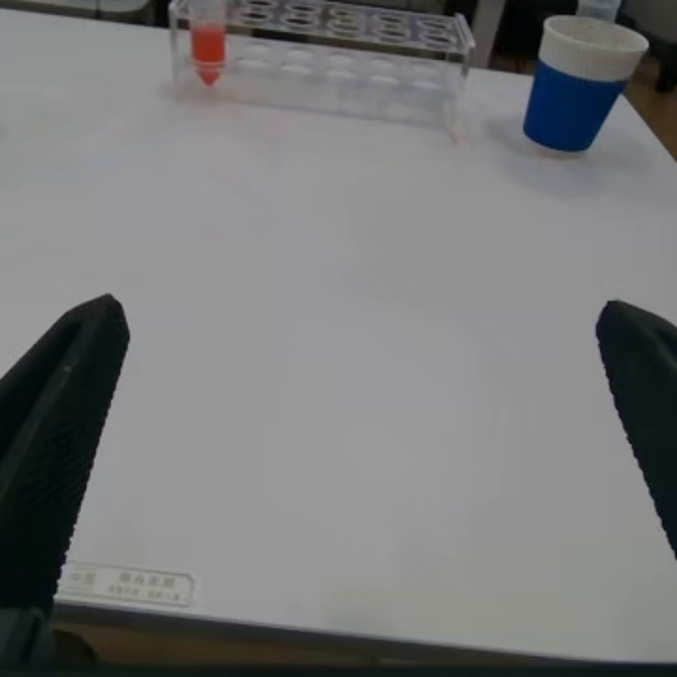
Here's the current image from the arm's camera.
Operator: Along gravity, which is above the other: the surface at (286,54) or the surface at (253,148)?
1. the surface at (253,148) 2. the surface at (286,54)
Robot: 2
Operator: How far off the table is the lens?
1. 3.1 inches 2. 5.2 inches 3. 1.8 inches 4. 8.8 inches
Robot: 4
